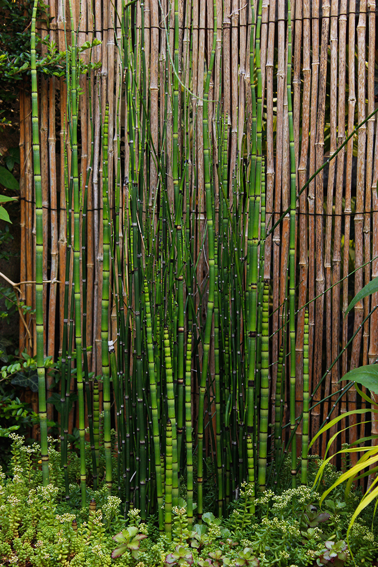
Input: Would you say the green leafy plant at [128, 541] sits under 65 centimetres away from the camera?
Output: no
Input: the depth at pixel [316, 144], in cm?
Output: I'd say 117.9 centimetres.
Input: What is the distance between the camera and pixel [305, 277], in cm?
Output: The camera is 119.5 centimetres from pixel [305, 277].
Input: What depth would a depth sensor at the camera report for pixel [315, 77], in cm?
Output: It's about 116.5 centimetres away.
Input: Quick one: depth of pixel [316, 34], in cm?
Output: Somewhere near 116.1 centimetres.
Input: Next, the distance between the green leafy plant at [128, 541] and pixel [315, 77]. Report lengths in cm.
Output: It comes to 96.6 centimetres.
